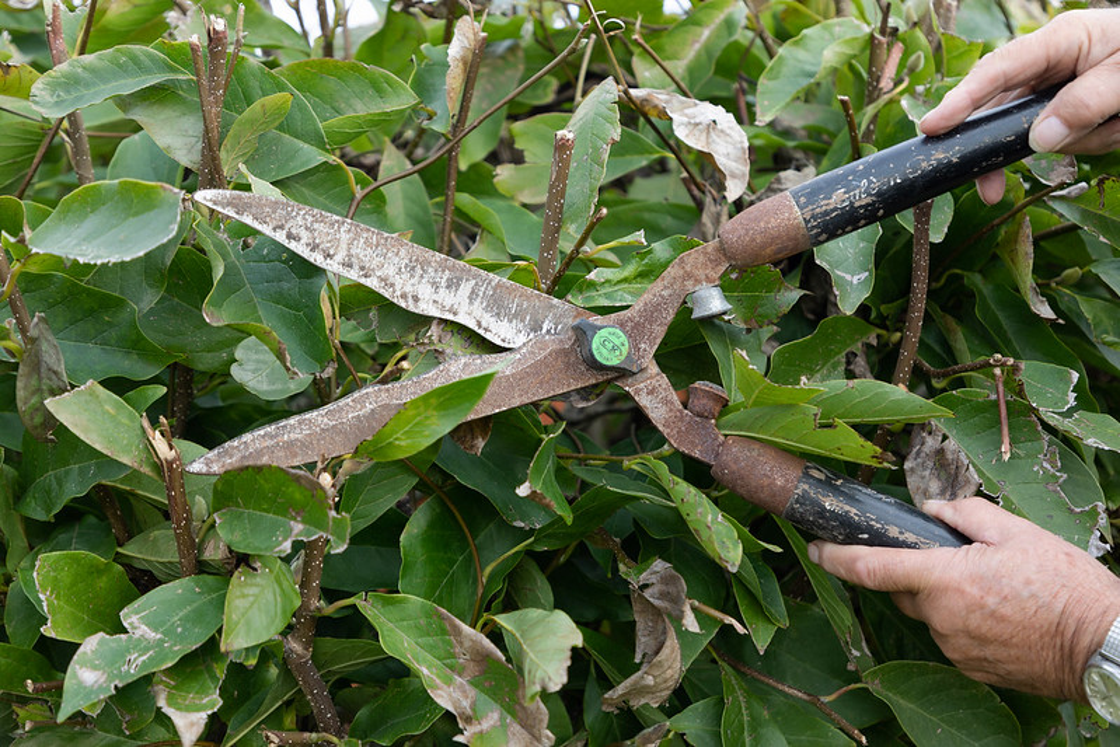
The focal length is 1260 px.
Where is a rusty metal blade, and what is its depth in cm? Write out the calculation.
Position in the image: (388, 398)
Edges: (187, 465), (611, 373)
Size in the image = √((611 - 187)² + (465 - 373)²) = 434 px
Physical size ≈ 23.4 cm
Depth = focal length × physical size / size in the image = 1260 × 23.4 / 434 = 67.9 cm
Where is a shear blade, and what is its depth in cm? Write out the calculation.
Position in the image: (403, 268)
Edges: (198, 192), (565, 330)
Size in the image = √((565 - 198)² + (330 - 192)²) = 392 px
Physical size ≈ 22.7 cm
Depth = focal length × physical size / size in the image = 1260 × 22.7 / 392 = 73.0 cm
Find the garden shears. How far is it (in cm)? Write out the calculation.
Position in the image: (637, 330)
Edges: (188, 470), (1029, 147)
Size in the image = √((1029 - 188)² + (470 - 147)²) = 901 px
Physical size ≈ 52.4 cm
Depth = focal length × physical size / size in the image = 1260 × 52.4 / 901 = 73.3 cm
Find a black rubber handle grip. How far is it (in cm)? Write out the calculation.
Position in the image: (916, 168)
Edges: (803, 219), (1059, 87)
Size in the image = √((1059 - 803)² + (219 - 87)²) = 288 px
Physical size ≈ 17.0 cm
Depth = focal length × physical size / size in the image = 1260 × 17.0 / 288 = 74.4 cm
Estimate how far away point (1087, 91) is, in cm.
75.0
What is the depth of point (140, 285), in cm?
74.2
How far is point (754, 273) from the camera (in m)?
0.772
